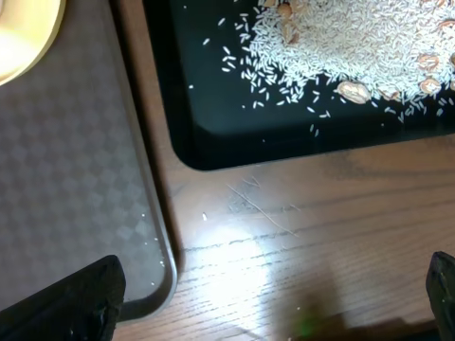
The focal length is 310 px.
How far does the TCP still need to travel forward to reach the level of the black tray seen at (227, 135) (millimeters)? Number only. 182
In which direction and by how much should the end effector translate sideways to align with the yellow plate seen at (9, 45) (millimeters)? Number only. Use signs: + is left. 211
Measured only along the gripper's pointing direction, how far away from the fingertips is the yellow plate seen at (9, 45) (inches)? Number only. 7.6
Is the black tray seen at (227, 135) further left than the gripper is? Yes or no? Yes.
